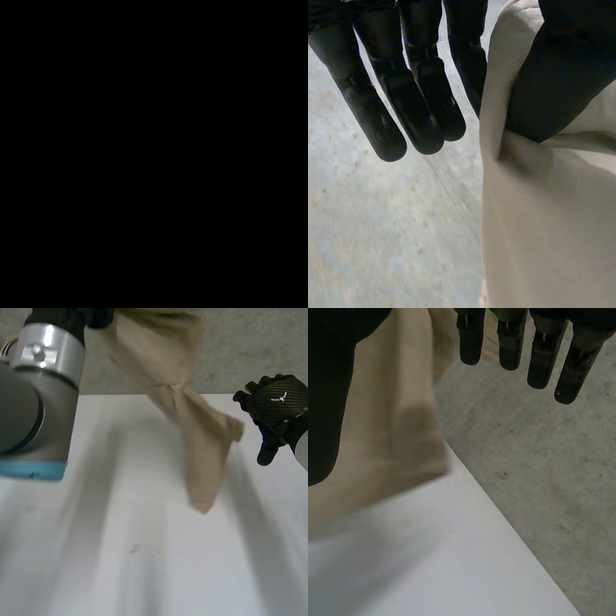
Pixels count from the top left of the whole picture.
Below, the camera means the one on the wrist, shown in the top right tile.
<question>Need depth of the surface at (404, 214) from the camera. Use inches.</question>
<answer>It's roughly 24.0 inches from the lens.</answer>
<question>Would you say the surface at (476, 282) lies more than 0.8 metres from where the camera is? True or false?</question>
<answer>False.</answer>
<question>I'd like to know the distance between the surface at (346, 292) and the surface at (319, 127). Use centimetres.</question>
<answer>I get 44.1 centimetres.</answer>
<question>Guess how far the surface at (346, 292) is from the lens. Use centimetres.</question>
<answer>53.3 centimetres or so.</answer>
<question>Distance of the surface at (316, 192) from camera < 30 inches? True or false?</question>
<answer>True.</answer>
